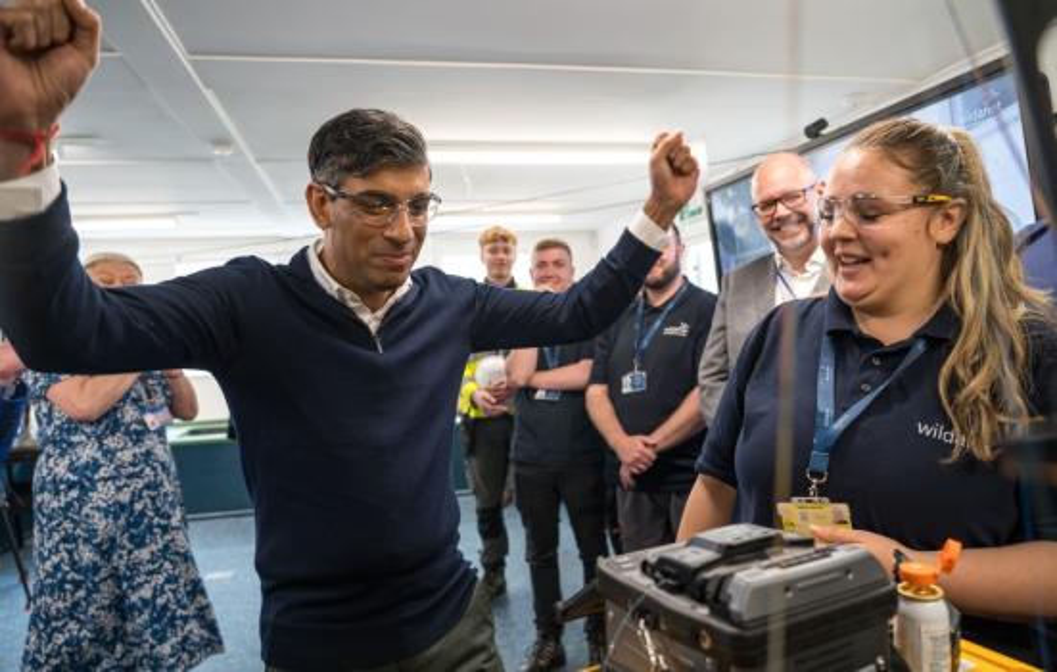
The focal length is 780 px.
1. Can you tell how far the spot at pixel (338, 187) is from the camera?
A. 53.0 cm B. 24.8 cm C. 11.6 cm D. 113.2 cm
D
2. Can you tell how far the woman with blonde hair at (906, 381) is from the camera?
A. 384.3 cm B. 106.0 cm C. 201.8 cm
B
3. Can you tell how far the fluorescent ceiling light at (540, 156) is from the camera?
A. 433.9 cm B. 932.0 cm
A
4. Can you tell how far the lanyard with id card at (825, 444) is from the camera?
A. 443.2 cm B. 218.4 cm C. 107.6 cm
C
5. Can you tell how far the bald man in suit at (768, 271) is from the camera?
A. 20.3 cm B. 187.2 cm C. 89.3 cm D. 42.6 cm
B
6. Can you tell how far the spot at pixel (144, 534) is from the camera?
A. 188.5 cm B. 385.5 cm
A
